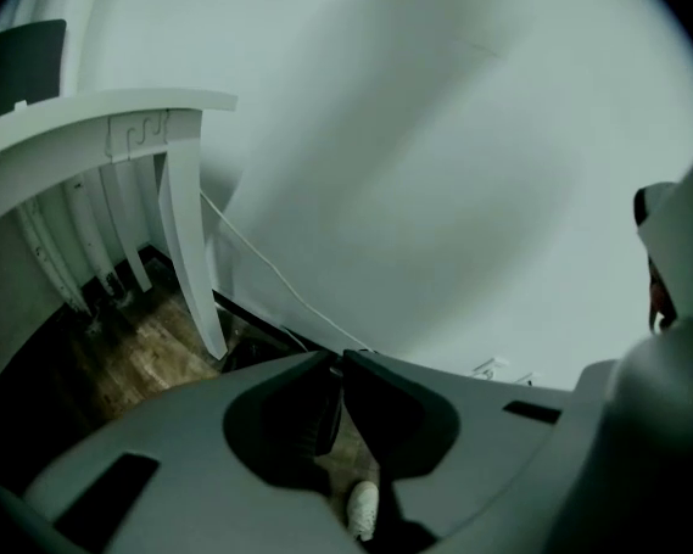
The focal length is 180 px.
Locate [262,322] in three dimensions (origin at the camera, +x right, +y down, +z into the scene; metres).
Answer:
(-0.328, 0.181, 0.677)

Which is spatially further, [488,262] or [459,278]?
[459,278]

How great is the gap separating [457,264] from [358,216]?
0.224 m

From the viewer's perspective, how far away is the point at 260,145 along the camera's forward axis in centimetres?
29.1

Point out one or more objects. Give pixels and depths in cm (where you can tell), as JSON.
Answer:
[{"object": "white desk", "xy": [82, 134]}, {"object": "slanted leg", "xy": [189, 244], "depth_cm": 24.1}, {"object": "cable", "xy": [277, 272]}]

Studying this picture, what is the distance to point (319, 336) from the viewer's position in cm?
62.3

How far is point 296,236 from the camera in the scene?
402mm

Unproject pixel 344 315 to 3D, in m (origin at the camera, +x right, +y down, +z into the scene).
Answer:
(-0.007, 0.112, 0.523)

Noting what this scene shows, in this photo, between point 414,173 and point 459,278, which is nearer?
point 414,173

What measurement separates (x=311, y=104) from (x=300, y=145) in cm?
7.6

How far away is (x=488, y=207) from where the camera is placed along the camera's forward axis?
0.858ft

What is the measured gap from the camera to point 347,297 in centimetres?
47.5

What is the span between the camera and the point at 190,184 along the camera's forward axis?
0.616 ft

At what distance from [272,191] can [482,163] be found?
39.8 cm

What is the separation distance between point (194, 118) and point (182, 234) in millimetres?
167

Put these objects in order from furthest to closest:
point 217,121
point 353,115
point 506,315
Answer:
point 506,315
point 217,121
point 353,115

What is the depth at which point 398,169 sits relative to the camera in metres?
0.270

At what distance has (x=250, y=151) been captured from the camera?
0.990 ft
